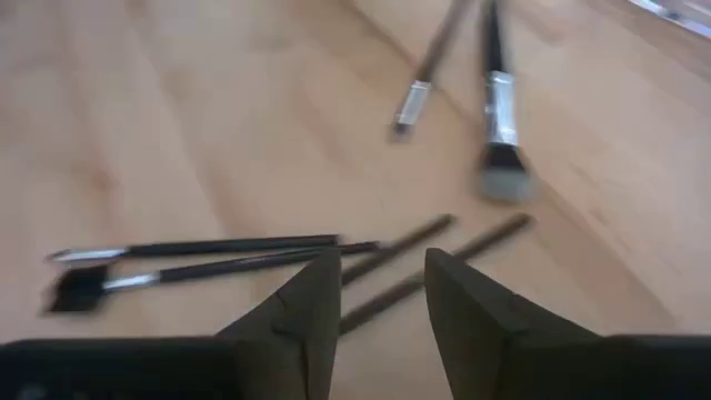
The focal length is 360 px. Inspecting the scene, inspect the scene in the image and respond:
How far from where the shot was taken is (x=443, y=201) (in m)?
0.171

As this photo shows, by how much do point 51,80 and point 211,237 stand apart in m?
0.186

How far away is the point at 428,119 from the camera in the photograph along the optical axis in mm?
195

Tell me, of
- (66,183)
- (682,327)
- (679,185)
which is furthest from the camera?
(66,183)

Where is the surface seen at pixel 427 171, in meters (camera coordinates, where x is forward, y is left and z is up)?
(0.180, -0.037, 0.015)

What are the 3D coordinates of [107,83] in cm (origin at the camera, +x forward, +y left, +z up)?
(23.9, 16.4, 7.9)

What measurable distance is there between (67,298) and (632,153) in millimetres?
278

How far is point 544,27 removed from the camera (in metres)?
0.218

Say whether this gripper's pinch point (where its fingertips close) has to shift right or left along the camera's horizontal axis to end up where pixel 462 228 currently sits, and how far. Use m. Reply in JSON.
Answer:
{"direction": "right", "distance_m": 0.039}

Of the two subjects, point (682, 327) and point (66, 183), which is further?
point (66, 183)

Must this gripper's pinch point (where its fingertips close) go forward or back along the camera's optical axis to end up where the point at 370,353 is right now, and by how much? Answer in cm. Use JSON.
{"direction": "forward", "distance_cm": 3.5}

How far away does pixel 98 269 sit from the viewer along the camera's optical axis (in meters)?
0.174

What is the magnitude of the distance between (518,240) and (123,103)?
24.3 centimetres

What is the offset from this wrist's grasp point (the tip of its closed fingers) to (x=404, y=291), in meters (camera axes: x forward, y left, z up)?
(0.045, -0.012, -0.020)

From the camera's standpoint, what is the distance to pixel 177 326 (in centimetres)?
15.7

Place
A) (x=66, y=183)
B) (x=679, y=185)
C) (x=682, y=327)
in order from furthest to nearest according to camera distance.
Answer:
1. (x=66, y=183)
2. (x=679, y=185)
3. (x=682, y=327)

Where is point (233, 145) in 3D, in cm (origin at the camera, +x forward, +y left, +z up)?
(20.2, 6.7, 3.2)

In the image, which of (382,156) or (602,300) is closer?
(602,300)

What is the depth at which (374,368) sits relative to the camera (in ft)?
0.464

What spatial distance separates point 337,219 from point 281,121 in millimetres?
71

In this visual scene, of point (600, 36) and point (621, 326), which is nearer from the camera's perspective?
point (621, 326)

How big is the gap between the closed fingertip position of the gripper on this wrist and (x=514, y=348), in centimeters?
5.2

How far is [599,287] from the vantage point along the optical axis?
0.479 feet

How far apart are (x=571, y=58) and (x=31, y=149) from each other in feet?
1.066

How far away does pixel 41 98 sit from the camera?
240 millimetres

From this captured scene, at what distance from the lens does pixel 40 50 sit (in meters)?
0.265

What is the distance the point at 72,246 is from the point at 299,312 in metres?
0.178
